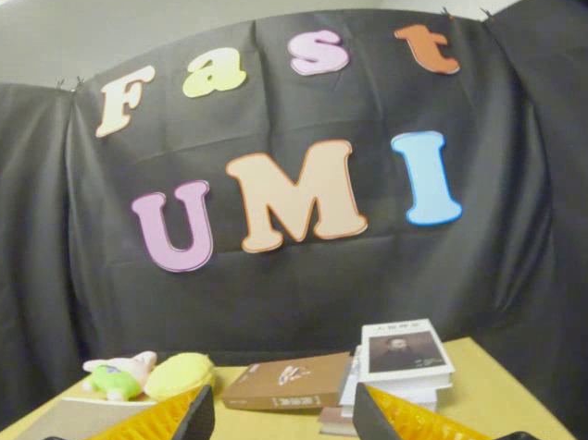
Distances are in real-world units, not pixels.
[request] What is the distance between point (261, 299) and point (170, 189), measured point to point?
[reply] 52.1 cm
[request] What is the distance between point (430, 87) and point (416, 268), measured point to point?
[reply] 66.4 cm
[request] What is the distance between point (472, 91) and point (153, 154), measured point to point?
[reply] 111.0 cm
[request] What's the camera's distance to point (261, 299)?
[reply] 91.6 cm
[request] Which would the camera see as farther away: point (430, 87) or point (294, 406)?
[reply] point (430, 87)
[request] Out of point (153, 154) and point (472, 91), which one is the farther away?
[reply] point (153, 154)
